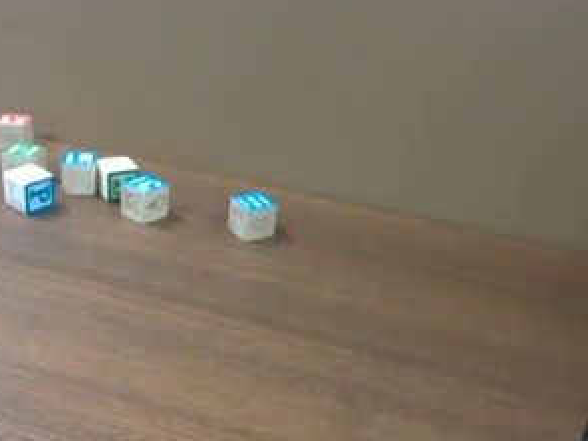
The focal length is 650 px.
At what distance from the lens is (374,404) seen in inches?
15.12

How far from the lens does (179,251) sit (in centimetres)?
51.0

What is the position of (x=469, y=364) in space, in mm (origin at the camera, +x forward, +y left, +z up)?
(431, -115, -95)

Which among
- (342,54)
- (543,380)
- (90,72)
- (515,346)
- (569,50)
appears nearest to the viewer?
(543,380)

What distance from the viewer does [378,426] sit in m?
0.37

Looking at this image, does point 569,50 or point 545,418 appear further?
point 569,50

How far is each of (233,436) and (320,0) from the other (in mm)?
381

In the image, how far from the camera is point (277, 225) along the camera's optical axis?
0.57 metres

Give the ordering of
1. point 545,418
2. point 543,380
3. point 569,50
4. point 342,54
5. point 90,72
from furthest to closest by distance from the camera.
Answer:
point 90,72
point 342,54
point 569,50
point 543,380
point 545,418

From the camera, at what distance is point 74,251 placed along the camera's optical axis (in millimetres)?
489

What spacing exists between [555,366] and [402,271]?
0.14m

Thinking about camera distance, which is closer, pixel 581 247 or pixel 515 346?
pixel 515 346

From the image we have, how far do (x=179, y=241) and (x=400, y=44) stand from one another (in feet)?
0.84

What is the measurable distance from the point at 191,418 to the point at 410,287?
0.22 meters

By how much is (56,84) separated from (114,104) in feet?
0.22

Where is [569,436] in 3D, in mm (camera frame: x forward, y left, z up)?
(381, -159, -125)

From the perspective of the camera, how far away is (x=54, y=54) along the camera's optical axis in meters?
0.64

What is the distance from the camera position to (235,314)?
0.45 m

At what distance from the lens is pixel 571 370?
0.44 meters

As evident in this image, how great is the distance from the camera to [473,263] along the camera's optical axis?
0.56 meters

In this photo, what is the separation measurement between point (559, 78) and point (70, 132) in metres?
0.48

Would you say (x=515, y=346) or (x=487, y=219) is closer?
(x=515, y=346)

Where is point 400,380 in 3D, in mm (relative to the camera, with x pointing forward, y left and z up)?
(406, -66, -99)
